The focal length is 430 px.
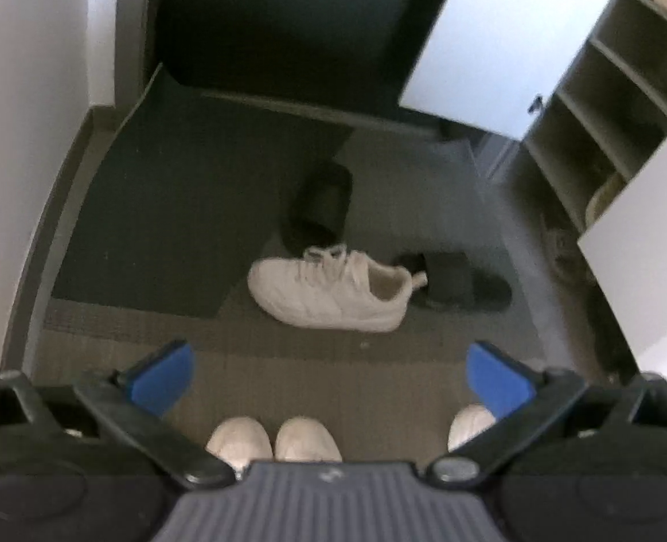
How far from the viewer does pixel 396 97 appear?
1.11 m

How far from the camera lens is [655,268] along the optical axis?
2.095 ft

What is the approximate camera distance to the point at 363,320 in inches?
28.62

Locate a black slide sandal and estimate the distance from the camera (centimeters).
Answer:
[458,281], 82.0 centimeters

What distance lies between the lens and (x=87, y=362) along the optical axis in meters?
0.58

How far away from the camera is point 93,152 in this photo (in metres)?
0.81

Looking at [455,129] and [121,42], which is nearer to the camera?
[121,42]

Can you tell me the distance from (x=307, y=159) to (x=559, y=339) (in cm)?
73.3

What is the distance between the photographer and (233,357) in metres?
0.67

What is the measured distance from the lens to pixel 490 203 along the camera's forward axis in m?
1.09

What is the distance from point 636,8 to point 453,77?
0.54 meters

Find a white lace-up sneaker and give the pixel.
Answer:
(332,287)

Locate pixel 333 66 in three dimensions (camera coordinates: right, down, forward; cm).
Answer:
(-0.1, -53.2, 102.4)

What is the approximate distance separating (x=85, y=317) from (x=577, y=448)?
28.33 inches

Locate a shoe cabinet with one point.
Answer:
(642,95)

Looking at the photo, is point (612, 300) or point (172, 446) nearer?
point (172, 446)

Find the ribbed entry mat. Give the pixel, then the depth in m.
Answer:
(395, 204), 0.974 m

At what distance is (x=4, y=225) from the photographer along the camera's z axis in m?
0.48

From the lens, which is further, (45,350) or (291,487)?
(45,350)

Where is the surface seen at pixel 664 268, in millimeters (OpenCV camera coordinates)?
(617, 6, 618)

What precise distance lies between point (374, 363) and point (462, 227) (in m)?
0.45
